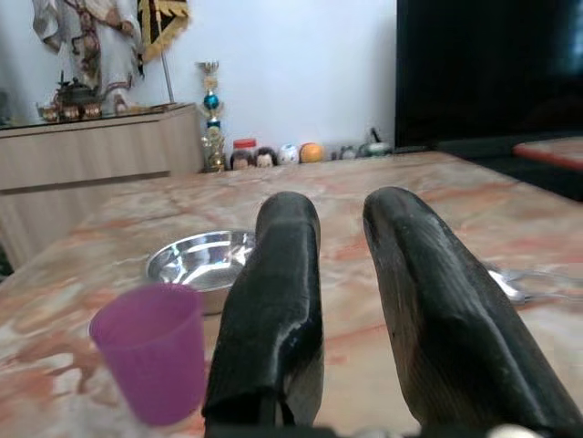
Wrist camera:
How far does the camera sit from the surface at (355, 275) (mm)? roughly 446 mm
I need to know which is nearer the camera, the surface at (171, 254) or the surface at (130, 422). the surface at (130, 422)
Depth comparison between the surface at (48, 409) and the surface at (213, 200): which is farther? the surface at (213, 200)
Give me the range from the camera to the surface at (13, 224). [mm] roughly 1153 mm
